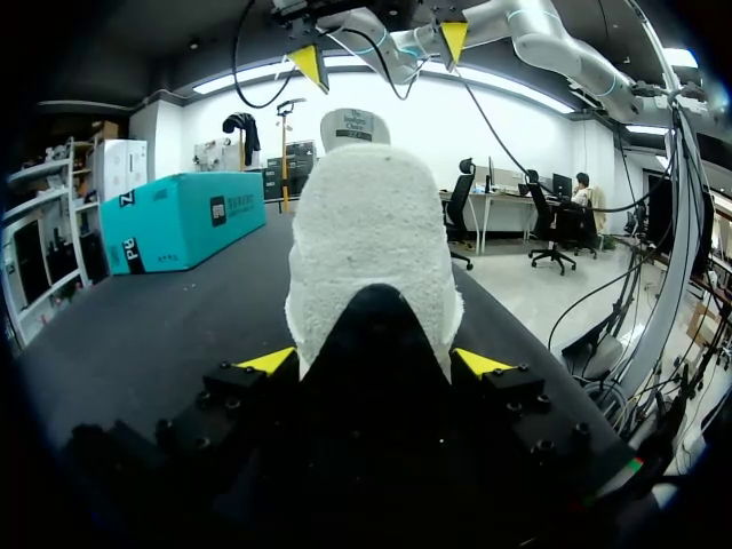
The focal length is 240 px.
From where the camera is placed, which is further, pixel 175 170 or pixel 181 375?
pixel 175 170

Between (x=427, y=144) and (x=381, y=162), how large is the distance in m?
3.230

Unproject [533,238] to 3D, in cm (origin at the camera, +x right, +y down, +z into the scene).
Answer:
(262.3, -49.5, 325.4)

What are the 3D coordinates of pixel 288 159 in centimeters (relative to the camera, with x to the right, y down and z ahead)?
(-95.6, -126.5, 247.0)

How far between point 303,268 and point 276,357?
4.1 cm

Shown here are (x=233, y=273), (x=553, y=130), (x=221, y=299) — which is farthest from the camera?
(x=553, y=130)

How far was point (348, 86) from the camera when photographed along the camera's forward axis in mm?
2488

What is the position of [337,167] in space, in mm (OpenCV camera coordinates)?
(-13, -38, 84)

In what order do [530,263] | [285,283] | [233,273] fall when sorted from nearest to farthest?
[285,283], [233,273], [530,263]

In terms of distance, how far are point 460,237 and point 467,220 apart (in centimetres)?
89.0

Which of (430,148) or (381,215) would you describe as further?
(430,148)

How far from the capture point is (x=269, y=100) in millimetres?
2457

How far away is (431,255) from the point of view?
89 millimetres

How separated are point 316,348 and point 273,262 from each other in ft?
0.914

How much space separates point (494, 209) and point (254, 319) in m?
3.566

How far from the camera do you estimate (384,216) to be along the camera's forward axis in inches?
3.35

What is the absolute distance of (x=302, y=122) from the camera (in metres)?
2.595

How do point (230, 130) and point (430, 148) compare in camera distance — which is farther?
point (430, 148)

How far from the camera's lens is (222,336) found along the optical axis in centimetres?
16.2

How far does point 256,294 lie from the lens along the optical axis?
0.235 meters

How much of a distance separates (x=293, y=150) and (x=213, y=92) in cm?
181.2

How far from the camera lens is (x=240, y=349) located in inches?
5.94

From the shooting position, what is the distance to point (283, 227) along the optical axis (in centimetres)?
61.1
